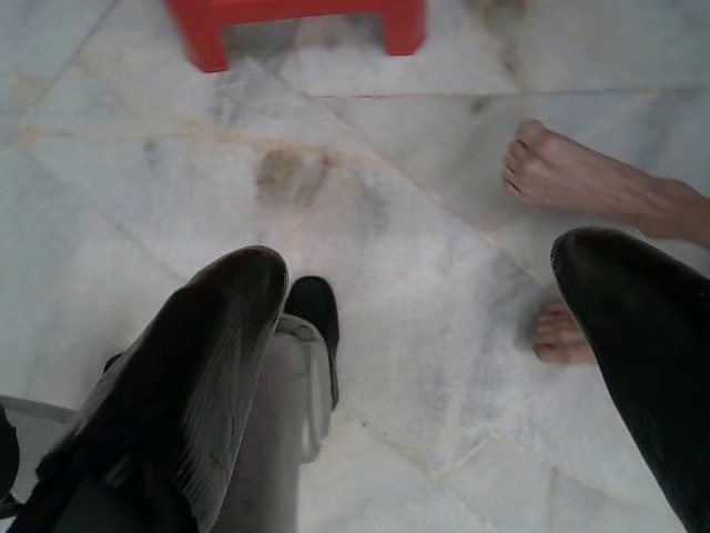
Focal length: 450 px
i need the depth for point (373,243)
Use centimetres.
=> 65.1 centimetres.
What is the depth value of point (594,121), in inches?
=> 26.2 inches.
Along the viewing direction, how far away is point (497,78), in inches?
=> 25.9 inches.
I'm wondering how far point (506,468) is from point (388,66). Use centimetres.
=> 60.8 centimetres.
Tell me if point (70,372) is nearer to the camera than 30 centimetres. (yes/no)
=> No.
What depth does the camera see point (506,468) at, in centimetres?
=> 64.4 centimetres.
